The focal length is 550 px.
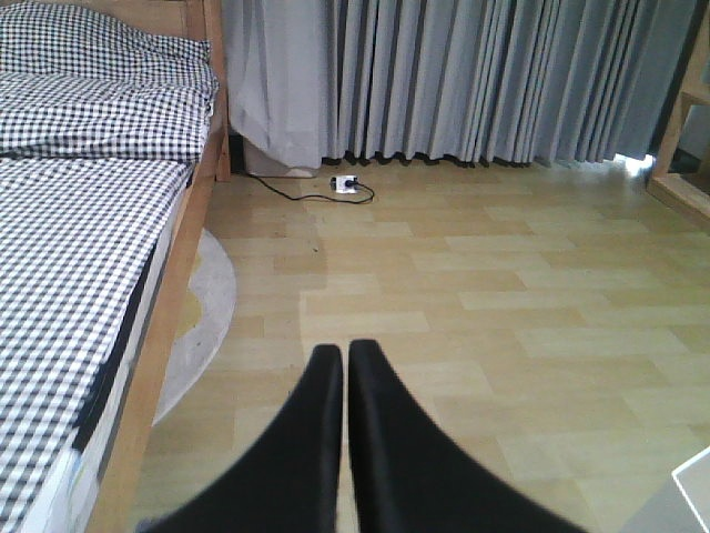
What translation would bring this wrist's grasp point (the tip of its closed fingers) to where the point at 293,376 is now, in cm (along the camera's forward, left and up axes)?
(129.2, 13.1, -31.3)

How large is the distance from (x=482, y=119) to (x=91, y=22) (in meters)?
1.701

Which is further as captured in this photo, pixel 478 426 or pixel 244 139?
pixel 244 139

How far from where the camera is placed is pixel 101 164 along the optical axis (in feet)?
4.266

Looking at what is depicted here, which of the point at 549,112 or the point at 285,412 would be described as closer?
the point at 285,412

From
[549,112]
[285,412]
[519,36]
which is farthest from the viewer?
[549,112]

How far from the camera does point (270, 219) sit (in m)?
2.159

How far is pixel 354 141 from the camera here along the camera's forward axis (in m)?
2.650

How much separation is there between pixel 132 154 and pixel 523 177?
1927mm

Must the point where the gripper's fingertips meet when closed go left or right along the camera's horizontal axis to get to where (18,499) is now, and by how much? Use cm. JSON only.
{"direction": "left", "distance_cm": 33.6}

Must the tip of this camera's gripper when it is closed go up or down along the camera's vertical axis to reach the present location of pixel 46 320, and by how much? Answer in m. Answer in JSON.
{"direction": "down", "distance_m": 0.082}

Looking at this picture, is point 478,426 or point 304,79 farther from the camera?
point 304,79

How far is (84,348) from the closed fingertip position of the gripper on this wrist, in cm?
75.0

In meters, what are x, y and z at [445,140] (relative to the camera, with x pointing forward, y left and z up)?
(2.715, -0.499, 0.508)

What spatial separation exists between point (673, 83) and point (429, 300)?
1822mm

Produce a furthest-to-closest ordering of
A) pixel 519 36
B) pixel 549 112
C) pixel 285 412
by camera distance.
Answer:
pixel 549 112, pixel 519 36, pixel 285 412

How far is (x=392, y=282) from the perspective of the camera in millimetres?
1818

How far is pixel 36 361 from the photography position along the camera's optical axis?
0.736m

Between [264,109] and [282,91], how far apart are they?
0.347ft

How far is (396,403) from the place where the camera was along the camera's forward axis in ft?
0.298

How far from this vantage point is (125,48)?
1.956m

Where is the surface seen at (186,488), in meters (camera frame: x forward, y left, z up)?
(1.118, 0.318, -0.494)

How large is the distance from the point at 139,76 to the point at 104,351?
1.360m

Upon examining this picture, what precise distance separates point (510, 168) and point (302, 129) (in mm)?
1097

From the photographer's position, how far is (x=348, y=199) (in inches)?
92.75

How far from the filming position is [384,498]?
6.6 cm

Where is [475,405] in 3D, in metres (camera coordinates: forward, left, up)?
(1.369, -0.325, -0.403)
